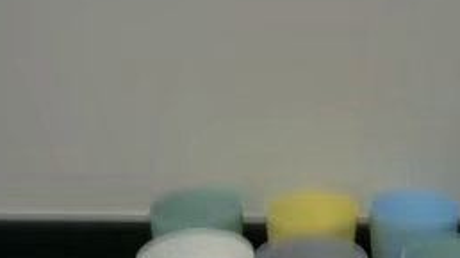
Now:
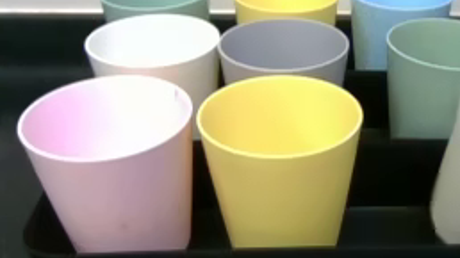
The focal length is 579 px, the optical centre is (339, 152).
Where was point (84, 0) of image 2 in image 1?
[129, 205]
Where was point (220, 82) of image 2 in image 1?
out of view
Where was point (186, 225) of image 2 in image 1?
out of view
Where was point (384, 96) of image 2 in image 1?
out of view
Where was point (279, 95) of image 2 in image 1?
out of view
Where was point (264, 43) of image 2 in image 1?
out of view
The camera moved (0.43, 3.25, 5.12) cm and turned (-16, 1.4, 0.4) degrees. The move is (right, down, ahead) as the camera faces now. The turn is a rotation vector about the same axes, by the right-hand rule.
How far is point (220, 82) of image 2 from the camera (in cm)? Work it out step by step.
Match in image 1: out of view, so can't triangulate
Depth by eye ~ 36.4 cm
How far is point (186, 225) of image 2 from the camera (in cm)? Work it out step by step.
Match in image 1: out of view, so can't triangulate
Depth by eye ~ 30.1 cm
